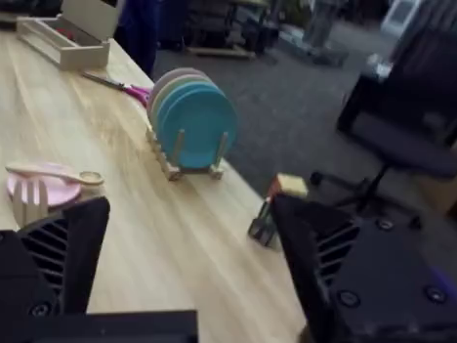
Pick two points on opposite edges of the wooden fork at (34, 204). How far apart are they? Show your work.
Actual span ≈ 3.6 cm
Edge pixels: (13, 204), (47, 204)
Span in pixels = 47 - 13 = 34 px
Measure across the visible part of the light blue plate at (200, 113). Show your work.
Actual span ≈ 11.1 cm
Edge pixels: (167, 154), (225, 96)
Span in pixels = √((225 - 167)² + (154 - 96)²) = 82 px
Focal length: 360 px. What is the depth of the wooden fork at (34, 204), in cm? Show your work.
Distance from the camera = focal length · actual span / span in pixels = 360 · 3.6 / 34 = 38.1 cm
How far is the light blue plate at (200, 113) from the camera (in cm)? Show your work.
Distance from the camera = focal length · actual span / span in pixels = 360 · 11.1 / 82 = 48.7 cm
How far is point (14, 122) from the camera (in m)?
0.518
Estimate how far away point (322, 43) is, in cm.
540.0
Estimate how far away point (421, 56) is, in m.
2.170
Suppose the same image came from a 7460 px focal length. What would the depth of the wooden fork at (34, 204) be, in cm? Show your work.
Distance from the camera = focal length · actual span / span in pixels = 7460 · 3.6 / 34 = 789.9 cm
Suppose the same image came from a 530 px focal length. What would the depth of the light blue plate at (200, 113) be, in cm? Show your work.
Distance from the camera = focal length · actual span / span in pixels = 530 · 11.1 / 82 = 71.7 cm
